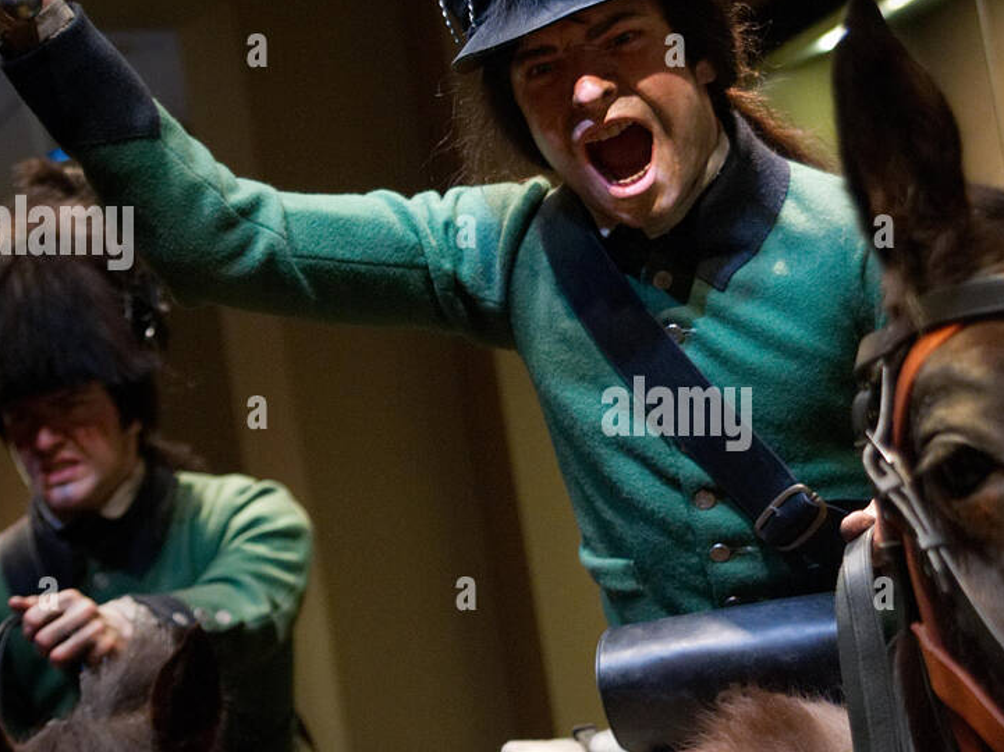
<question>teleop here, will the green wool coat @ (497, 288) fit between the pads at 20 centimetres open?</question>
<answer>no</answer>
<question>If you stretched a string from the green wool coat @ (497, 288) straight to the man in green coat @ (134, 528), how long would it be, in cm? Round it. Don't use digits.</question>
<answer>fifty-seven centimetres</answer>
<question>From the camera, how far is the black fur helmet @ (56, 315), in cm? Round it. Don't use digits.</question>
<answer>two hundred sixty-eight centimetres</answer>
